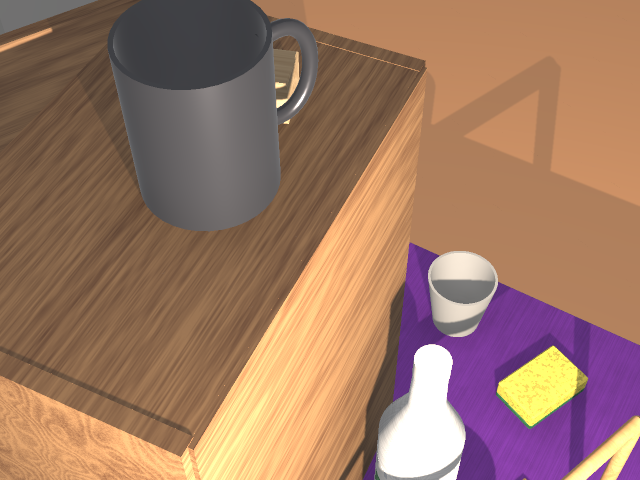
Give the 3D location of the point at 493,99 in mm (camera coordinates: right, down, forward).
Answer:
(426, -345, 2260)

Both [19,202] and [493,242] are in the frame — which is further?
[493,242]

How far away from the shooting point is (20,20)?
2.037 metres

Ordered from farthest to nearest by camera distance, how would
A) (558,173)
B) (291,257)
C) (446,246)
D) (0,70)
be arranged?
(558,173) > (446,246) > (0,70) > (291,257)

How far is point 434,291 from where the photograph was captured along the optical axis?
1.036 meters

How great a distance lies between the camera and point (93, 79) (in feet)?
2.082

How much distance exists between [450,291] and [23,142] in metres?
0.637

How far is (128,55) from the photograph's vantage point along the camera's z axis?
516mm

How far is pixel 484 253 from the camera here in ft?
6.391

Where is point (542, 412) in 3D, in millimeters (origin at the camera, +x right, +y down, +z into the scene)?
(241, 187, 998)

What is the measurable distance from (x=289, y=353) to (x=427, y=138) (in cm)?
166.9

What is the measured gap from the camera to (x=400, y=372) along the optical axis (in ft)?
3.481

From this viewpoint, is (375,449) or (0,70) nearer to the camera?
(0,70)

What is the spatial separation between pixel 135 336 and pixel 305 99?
0.592 ft

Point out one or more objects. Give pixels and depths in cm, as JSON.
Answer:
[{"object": "mug", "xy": [209, 127], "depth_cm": 48.3}, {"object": "sponge", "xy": [541, 386], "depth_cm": 101.7}]

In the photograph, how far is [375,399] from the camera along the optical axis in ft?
2.907

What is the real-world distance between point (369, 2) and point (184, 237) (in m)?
2.090

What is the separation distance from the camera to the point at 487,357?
107.3 centimetres
